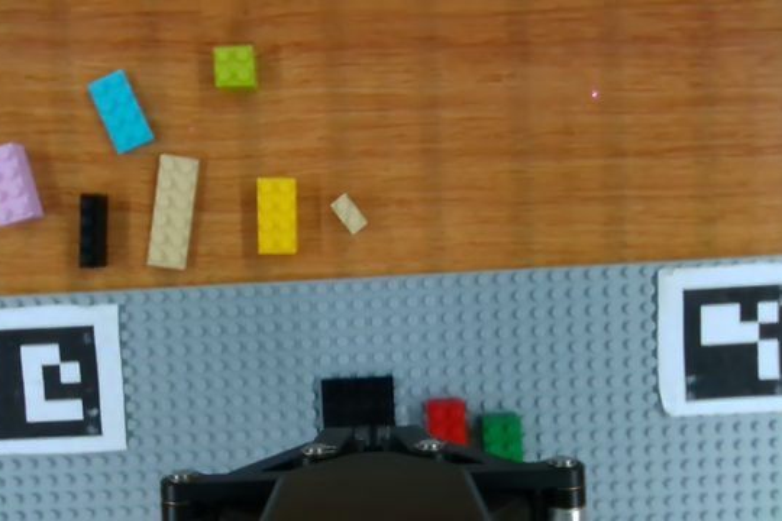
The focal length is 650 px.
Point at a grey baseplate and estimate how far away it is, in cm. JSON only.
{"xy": [271, 348], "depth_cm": 29.0}
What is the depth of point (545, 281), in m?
0.29
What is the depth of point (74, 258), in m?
0.29
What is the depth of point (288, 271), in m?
0.29
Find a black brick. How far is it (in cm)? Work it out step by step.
Location: (356, 401)
Endpoints: (322, 403), (393, 400)
Apparent span = √((393 - 322)² + (403 - 400)²) = 71 px
True span ≈ 3.1 cm
Depth = focal length · true span / apparent span = 650 · 3.1 / 71 = 28.4 cm
